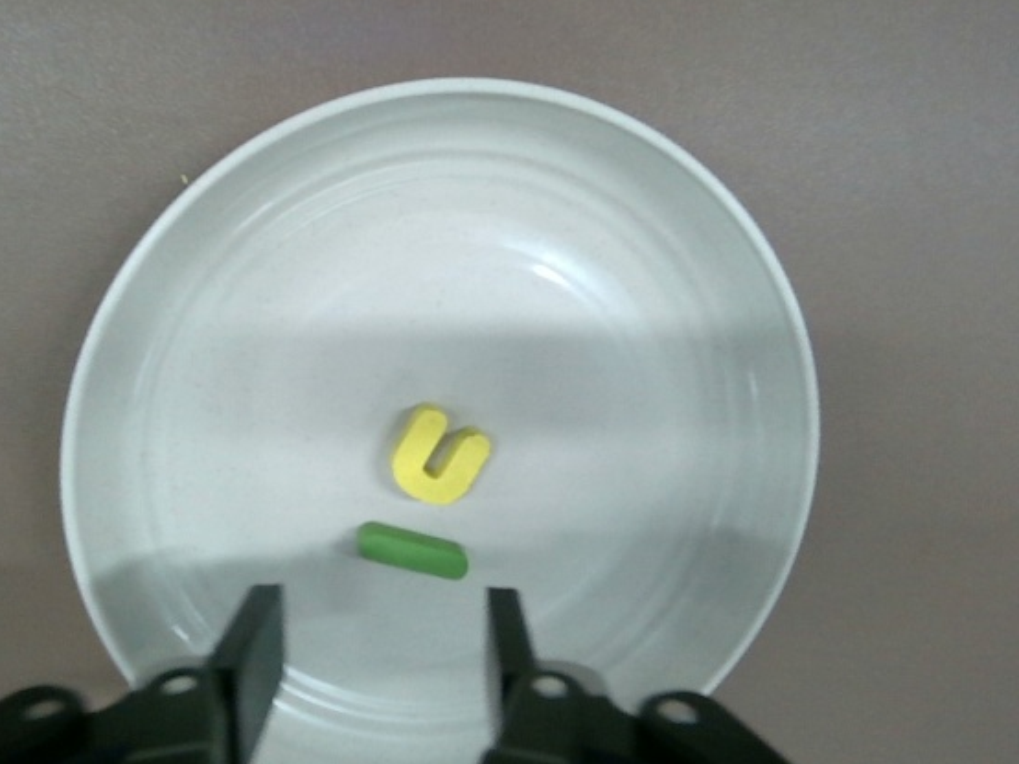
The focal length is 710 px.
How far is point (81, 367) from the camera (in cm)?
16.0
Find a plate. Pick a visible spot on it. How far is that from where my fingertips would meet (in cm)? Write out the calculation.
Where the fingertips would meet: pixel (388, 628), depth: about 16.4 cm
Plate: pixel (615, 256), depth: about 19.7 cm
Ahead = object depth - fingertip depth = 19.7 - 16.4 = 3.3 cm
Right of the fingertips: about 6.1 cm
Down from the fingertips: about -9.1 cm
Distance = sqrt(ahead^2 + right^2 + down^2) = sqrt(3.3^2 + 6.1^2 + (-9.1)^2) = 11.4 cm
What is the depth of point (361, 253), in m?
0.188
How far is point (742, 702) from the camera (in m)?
0.241
